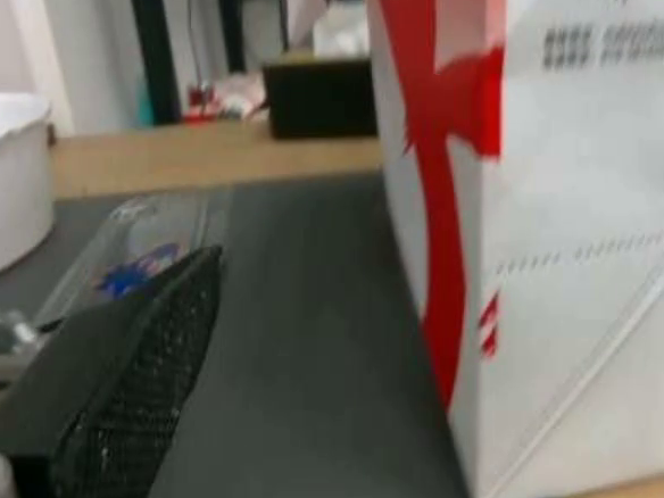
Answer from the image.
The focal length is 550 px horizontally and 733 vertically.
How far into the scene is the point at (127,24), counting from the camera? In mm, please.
1047

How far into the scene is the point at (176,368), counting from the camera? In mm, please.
102

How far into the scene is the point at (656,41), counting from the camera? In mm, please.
183

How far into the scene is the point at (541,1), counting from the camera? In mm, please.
175

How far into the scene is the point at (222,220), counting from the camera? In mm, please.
553

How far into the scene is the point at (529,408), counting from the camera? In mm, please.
226

